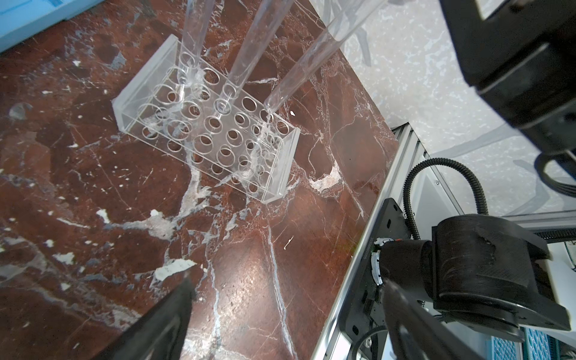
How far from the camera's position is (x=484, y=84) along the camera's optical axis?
8.0cm

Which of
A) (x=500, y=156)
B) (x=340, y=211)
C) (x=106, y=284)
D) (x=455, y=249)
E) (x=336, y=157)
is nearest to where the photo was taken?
(x=106, y=284)

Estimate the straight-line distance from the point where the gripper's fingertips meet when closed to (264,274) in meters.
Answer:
0.104

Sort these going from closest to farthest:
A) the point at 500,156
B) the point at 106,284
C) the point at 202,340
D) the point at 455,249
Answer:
the point at 106,284
the point at 202,340
the point at 455,249
the point at 500,156

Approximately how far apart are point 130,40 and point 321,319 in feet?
1.006

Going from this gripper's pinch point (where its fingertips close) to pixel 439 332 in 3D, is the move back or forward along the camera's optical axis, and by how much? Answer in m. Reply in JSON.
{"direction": "back", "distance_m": 0.030}

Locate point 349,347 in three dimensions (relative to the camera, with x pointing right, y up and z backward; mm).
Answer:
(69, -173, -223)

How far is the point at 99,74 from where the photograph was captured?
15.7 cm

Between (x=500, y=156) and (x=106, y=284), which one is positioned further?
(x=500, y=156)

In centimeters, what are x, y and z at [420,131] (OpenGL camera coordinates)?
(30.1, 10.0, -45.6)

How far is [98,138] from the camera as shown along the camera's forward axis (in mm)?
147

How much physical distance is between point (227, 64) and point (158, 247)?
0.186m

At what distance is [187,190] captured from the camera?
17.1 centimetres

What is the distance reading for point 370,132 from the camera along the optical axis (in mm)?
359

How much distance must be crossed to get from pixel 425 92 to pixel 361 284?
37.7cm

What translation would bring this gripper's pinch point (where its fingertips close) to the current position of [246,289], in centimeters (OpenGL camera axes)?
(-3.5, -4.0, -8.4)

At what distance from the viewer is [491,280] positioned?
0.513 ft

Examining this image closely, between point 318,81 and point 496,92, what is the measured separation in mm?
261

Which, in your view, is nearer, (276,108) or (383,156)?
(276,108)

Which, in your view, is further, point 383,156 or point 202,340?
point 383,156

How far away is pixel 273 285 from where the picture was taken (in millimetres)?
193

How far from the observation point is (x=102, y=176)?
14.3 centimetres

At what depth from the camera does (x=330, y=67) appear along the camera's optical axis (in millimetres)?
339

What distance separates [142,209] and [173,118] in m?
0.076

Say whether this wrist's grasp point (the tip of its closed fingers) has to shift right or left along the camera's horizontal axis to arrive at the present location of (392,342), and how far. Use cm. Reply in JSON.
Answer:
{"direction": "right", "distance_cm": 4.6}

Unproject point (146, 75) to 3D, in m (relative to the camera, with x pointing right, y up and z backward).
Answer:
(-0.098, 0.068, -0.141)

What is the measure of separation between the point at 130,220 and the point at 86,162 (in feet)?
0.155
